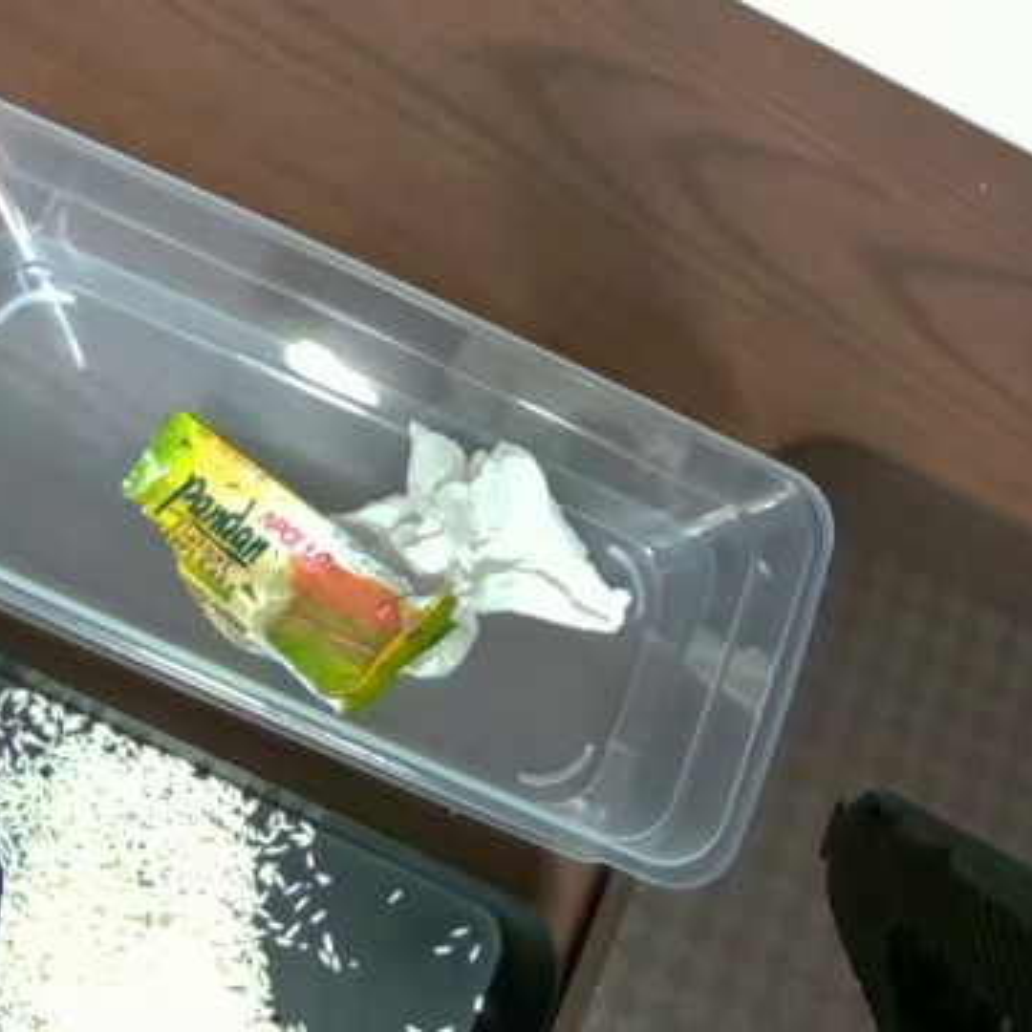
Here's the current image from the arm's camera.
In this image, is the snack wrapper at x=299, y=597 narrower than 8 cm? yes
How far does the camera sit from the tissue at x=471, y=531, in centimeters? 33.9 cm
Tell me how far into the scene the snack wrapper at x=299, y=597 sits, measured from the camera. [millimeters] 335 mm
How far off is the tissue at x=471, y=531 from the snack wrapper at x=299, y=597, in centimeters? 6.6 cm
